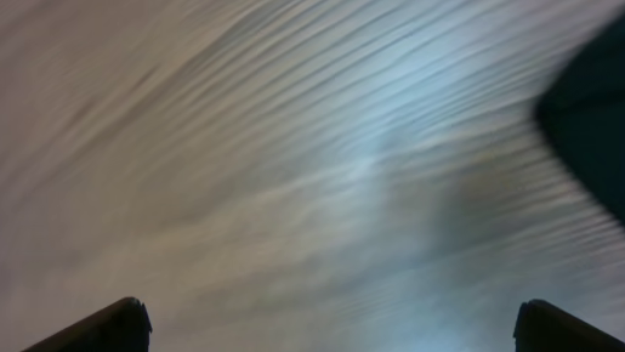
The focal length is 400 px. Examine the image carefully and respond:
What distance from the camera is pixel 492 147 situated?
0.775 feet

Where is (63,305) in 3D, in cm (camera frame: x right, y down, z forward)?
(-22.8, 11.9, 37.0)

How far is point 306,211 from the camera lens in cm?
28.1

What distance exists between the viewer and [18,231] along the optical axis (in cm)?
37.5

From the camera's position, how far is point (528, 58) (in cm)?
22.3

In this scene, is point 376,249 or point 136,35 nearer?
point 376,249

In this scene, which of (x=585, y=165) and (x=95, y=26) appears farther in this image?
(x=95, y=26)

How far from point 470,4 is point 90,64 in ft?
0.95

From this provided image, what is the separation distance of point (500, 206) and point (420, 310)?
0.288 ft

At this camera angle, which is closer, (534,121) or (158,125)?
(534,121)

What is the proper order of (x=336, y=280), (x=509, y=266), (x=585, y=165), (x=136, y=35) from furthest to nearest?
(x=136, y=35), (x=336, y=280), (x=509, y=266), (x=585, y=165)

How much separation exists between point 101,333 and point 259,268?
224mm

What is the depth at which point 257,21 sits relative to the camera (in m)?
0.27

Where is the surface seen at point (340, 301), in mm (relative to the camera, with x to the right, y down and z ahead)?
(20, 90, 282)

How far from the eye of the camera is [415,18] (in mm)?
241

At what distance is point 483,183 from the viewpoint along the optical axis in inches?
9.47

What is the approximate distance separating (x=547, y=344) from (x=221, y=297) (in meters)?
0.27

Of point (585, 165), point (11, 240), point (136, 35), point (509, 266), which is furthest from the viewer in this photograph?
point (11, 240)

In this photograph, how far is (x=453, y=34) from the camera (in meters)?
0.23

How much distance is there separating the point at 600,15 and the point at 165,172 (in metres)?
0.31

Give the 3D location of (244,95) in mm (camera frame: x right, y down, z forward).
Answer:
(-48, -58, 284)

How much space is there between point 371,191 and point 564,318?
0.19 m

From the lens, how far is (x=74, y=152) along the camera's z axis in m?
0.34
